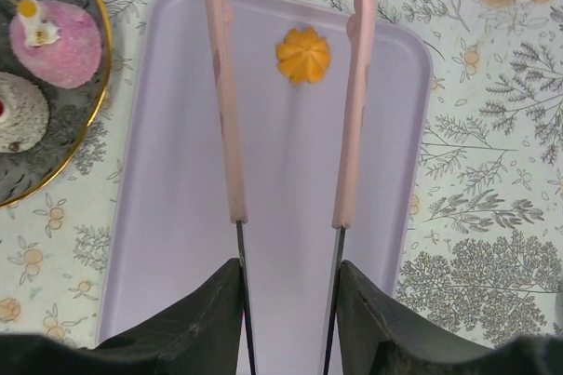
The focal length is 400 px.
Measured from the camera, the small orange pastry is 30.4 cm away.
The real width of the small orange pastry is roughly 4.2 cm.
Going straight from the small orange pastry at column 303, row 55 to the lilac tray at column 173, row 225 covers 16.3 cm.
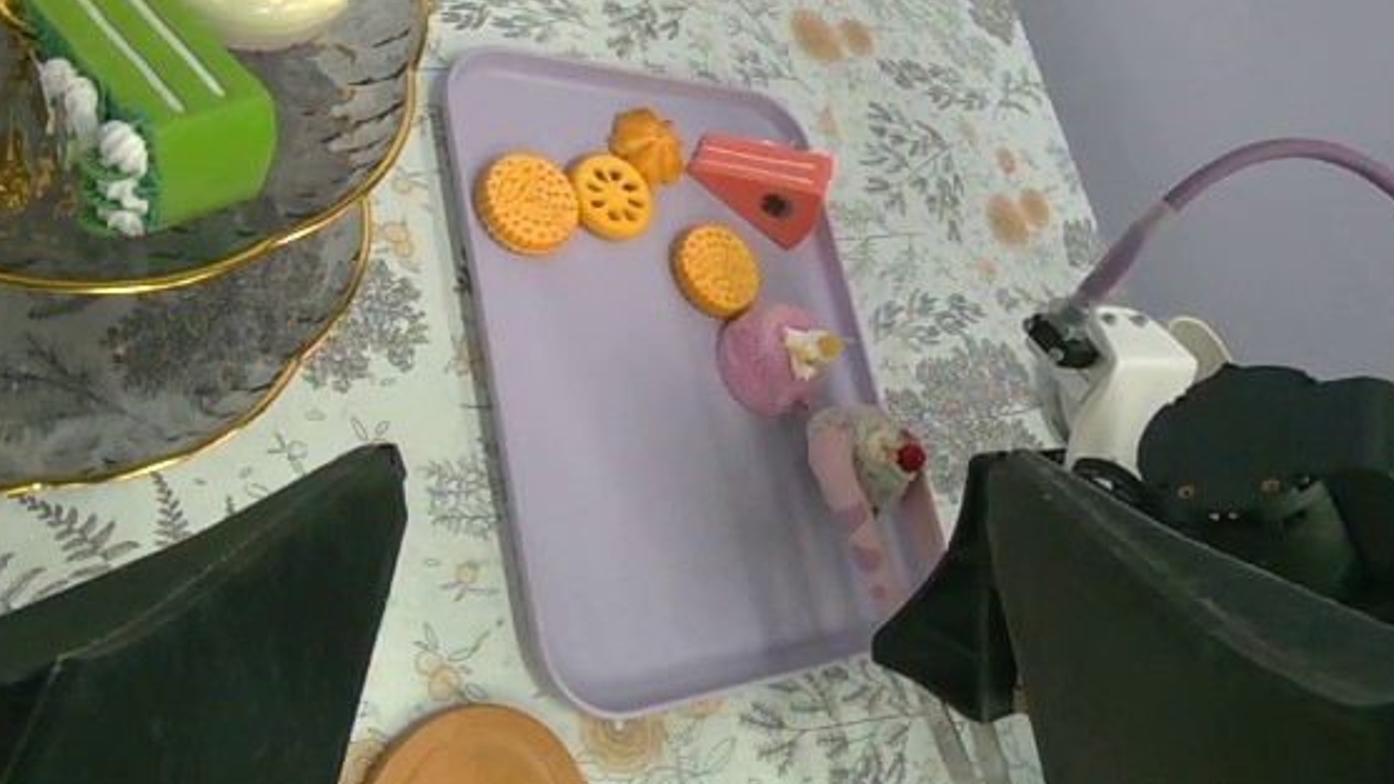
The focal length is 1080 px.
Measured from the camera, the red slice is 55.7 cm away.
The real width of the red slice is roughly 4.2 cm.
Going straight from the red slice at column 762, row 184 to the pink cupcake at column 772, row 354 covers 9.7 cm.
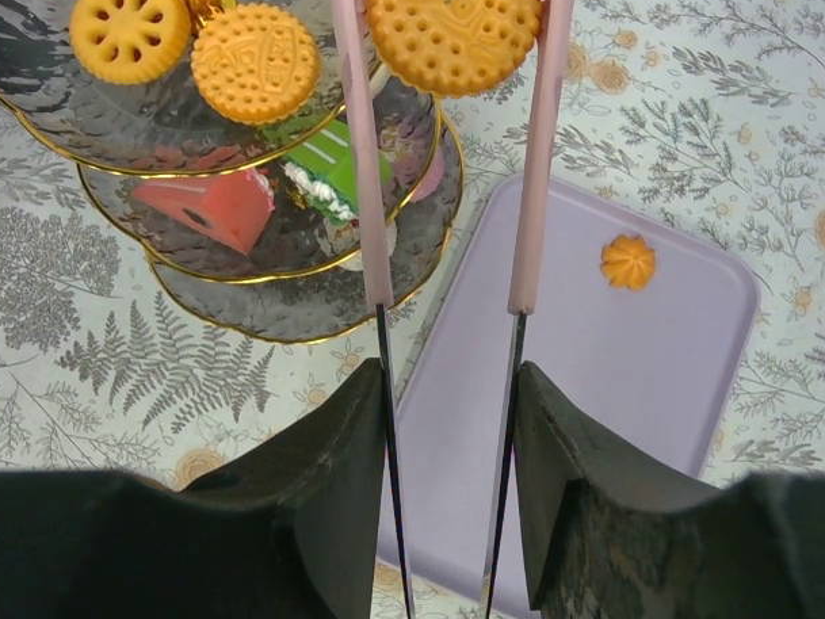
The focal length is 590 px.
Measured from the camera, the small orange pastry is 44.3 cm away.
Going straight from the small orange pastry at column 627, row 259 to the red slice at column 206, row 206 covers 29.7 cm.
